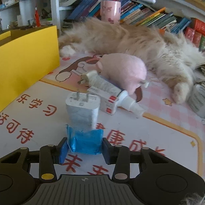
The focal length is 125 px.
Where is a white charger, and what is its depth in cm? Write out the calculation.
Location: (83, 110)
Edges: (66, 109), (98, 115)
Size in pixels = √((98 - 66)² + (115 - 109)²) = 33 px
Real size ≈ 4.2 cm
Depth = focal length · real size / size in pixels = 125 · 4.2 / 33 = 15.9 cm
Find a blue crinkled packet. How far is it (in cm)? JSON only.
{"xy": [85, 141], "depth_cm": 12.1}
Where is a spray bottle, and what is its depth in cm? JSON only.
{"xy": [130, 101], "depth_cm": 19.5}
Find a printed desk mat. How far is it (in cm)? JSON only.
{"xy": [163, 138], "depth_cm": 17.3}
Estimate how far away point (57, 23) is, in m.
0.530
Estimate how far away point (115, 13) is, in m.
0.385
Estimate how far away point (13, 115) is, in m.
0.207
